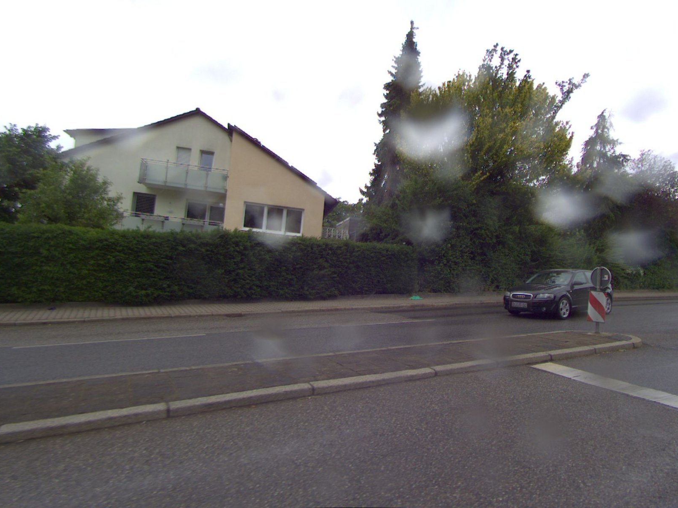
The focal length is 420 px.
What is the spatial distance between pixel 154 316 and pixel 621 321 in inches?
426

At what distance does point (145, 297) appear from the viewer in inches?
501

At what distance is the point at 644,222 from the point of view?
25.8 m

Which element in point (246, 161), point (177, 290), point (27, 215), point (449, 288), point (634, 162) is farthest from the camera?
point (634, 162)

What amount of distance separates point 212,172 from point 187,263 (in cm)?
1075

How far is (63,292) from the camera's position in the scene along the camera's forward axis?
11.9 meters

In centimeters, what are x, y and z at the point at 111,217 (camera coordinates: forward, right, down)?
(1503, -797, -122)

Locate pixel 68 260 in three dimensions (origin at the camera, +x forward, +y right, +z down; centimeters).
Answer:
(1189, -747, 17)

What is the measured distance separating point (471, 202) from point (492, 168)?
1894mm

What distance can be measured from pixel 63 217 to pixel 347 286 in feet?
32.0

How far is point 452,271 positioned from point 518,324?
32.0 ft

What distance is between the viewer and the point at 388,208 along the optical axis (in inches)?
724

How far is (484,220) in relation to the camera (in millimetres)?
19262

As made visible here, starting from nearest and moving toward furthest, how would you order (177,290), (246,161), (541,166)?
1. (177,290)
2. (541,166)
3. (246,161)

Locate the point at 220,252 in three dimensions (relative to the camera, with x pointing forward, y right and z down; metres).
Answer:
(13.77, -3.85, -0.04)

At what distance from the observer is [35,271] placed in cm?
1155

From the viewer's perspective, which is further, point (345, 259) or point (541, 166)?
point (541, 166)

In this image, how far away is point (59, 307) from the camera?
11.3m

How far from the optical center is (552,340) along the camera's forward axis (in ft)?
27.6

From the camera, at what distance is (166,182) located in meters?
22.5

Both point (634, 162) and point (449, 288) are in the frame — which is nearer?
point (449, 288)

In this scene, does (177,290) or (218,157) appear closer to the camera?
(177,290)

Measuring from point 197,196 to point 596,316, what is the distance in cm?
2128
